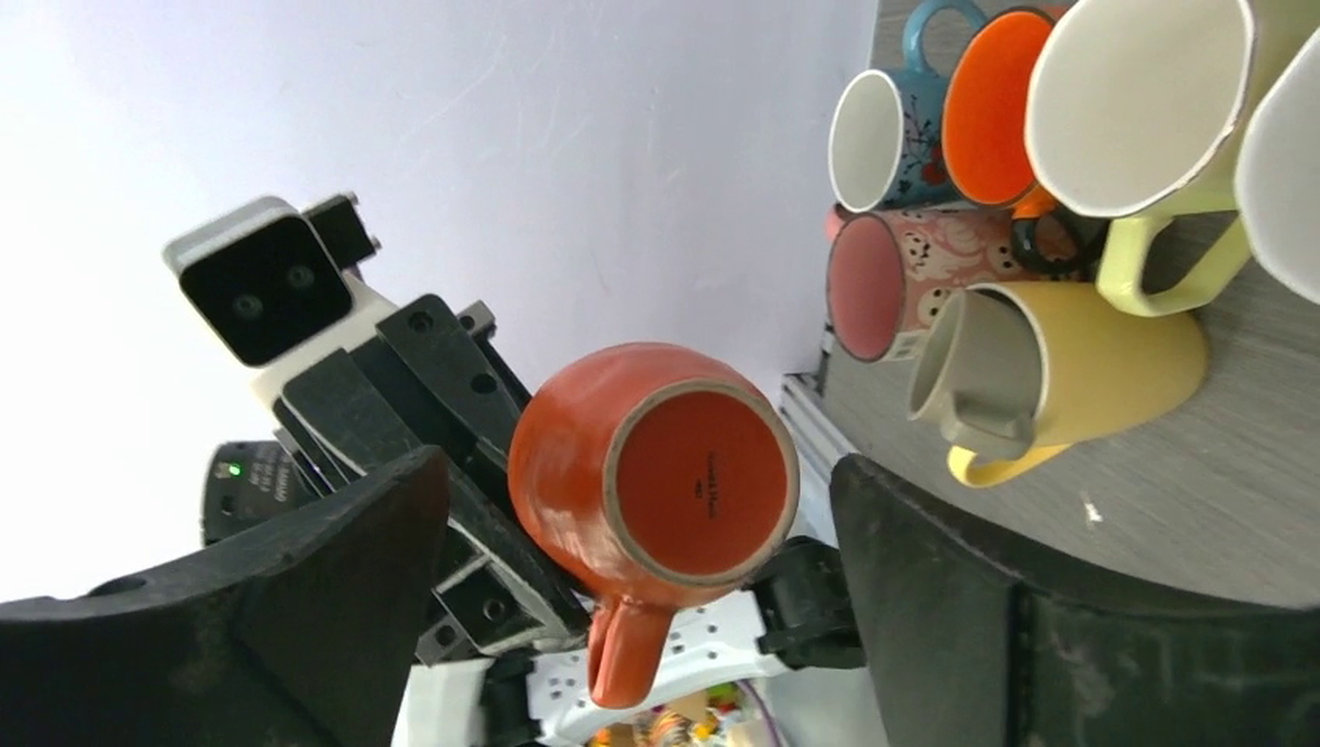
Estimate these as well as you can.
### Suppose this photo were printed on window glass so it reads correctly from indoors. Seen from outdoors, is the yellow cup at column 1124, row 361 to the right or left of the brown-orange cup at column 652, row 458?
left

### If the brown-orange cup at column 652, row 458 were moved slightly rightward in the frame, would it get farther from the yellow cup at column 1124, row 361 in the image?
no

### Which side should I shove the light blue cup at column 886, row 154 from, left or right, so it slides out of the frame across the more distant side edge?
right

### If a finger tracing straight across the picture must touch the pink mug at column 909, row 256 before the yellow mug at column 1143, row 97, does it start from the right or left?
left

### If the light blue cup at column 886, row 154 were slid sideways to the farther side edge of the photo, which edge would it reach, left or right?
left

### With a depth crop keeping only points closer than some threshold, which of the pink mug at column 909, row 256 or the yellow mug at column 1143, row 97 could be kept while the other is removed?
the yellow mug

